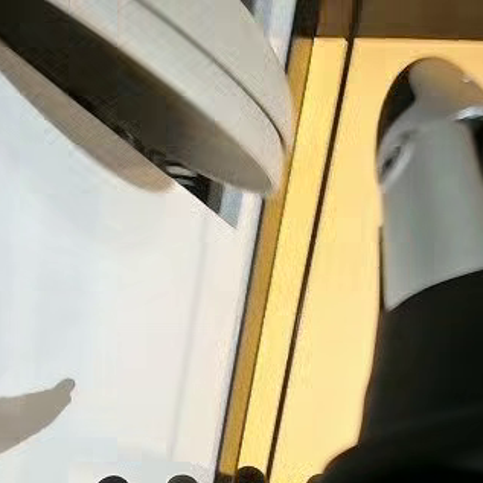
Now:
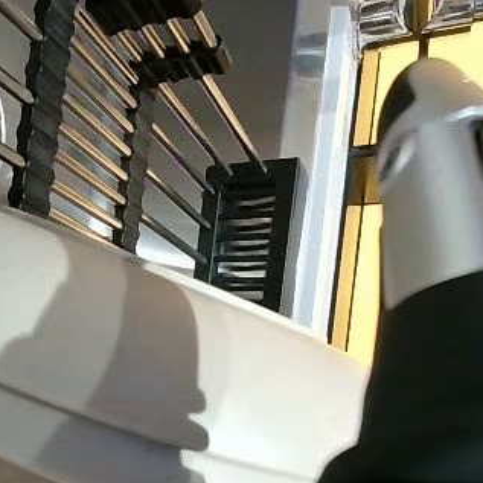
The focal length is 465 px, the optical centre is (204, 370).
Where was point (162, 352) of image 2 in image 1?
out of view
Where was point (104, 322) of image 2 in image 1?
out of view
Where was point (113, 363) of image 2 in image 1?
out of view
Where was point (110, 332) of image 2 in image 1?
out of view
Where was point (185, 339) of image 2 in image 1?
out of view
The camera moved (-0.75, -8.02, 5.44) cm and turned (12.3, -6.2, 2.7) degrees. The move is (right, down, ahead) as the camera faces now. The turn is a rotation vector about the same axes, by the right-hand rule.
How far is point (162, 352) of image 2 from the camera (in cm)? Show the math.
Same point in image 1: out of view, so can't triangulate
Depth ≈ 8.9 cm
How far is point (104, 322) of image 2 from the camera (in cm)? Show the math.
Same point in image 1: out of view, so can't triangulate
Depth ≈ 8.6 cm
